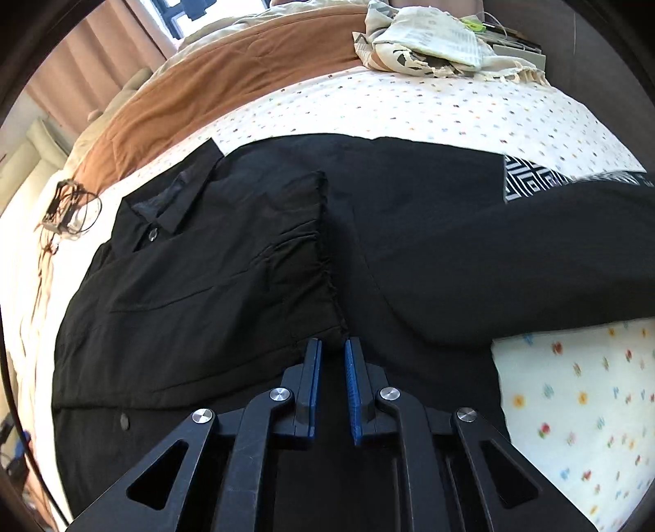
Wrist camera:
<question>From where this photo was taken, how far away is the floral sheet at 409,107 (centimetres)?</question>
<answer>Close to 23.2 cm.</answer>
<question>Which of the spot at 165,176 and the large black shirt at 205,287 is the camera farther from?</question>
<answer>The spot at 165,176 lies farther out.</answer>
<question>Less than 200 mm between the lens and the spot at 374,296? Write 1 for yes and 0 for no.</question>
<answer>1</answer>
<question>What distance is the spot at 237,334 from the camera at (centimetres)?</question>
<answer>12.2 cm or so.</answer>
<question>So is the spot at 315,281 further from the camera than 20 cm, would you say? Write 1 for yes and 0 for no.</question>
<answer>0</answer>
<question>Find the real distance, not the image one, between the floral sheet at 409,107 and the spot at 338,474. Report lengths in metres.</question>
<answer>Straight line: 0.334 m.</answer>
